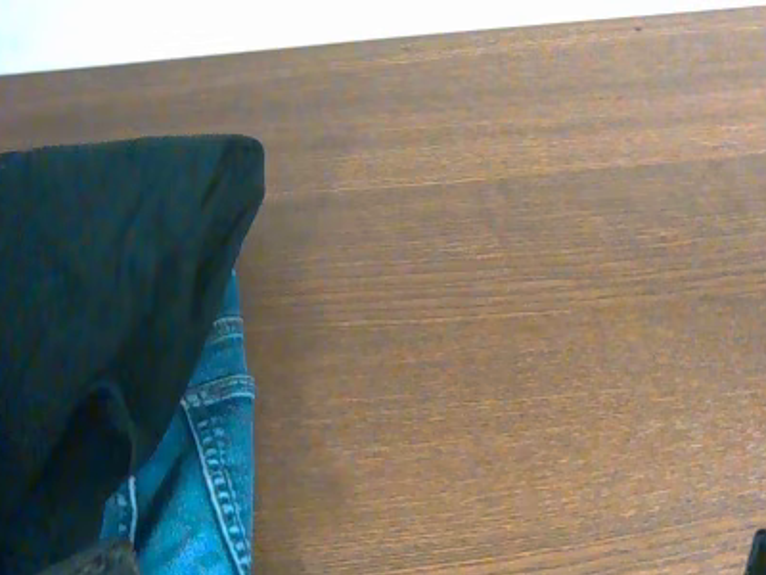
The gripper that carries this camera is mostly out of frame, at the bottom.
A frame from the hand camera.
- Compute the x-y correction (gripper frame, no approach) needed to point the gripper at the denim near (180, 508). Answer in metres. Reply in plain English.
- Move the gripper 0.128m to the left and 0.129m down.
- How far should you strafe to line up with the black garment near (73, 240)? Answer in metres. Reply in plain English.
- Around 0.181m to the left.
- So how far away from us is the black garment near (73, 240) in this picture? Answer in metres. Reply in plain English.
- I'd say 0.299m.
